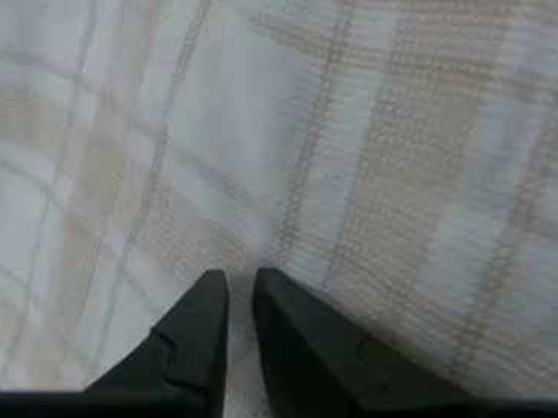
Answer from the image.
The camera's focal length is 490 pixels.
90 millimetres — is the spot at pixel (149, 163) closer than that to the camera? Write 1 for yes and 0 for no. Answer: 0
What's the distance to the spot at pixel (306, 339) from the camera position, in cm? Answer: 7.6 centimetres
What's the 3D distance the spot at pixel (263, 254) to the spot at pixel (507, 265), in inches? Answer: 1.7 inches
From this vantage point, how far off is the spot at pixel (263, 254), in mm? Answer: 102 millimetres
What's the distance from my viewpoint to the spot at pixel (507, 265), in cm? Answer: 7.7 centimetres
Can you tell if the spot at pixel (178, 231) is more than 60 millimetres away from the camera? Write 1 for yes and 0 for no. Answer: 1
